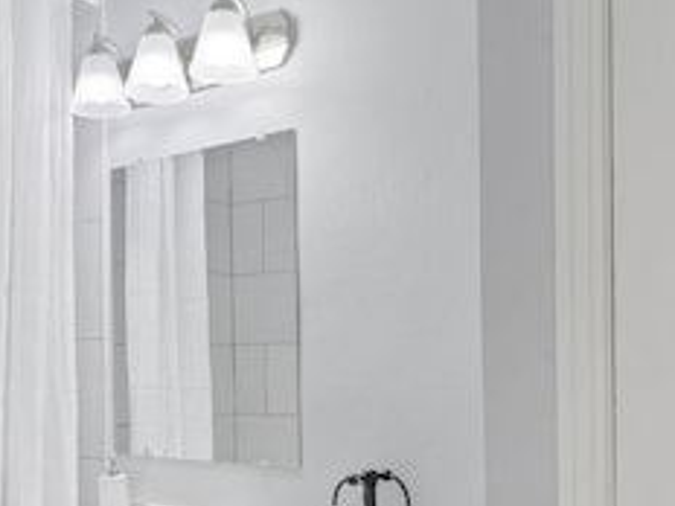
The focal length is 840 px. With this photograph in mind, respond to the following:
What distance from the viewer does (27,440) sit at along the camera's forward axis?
2060mm

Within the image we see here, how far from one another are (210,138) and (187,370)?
590mm

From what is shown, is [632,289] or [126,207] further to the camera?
[126,207]

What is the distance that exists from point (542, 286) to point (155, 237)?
1.35m

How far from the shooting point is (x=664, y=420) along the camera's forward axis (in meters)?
1.02

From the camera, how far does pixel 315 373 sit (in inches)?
75.5

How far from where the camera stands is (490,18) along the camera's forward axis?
1186mm

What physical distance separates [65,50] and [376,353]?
1.19 meters

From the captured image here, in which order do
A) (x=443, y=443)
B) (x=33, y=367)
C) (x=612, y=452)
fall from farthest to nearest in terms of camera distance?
1. (x=33, y=367)
2. (x=443, y=443)
3. (x=612, y=452)

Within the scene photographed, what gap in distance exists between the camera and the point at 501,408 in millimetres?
1109

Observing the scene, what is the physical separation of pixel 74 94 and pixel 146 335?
0.67m

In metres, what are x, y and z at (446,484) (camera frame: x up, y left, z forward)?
(-0.48, -0.22, 1.72)

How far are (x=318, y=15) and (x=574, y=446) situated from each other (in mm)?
1267

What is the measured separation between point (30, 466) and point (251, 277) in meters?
0.75

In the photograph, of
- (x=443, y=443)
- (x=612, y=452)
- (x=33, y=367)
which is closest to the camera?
(x=612, y=452)

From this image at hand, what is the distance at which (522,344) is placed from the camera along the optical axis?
1.10m

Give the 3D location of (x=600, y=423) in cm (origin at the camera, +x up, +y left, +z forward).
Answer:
(-21, -32, 104)

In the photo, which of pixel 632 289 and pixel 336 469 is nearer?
pixel 632 289

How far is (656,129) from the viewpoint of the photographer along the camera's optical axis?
3.49ft

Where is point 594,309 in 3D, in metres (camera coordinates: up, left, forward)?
(-0.08, -0.31, 1.07)

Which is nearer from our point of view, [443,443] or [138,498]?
[443,443]

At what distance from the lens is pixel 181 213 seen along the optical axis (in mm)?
2184

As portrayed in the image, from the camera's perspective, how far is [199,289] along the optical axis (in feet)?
6.98
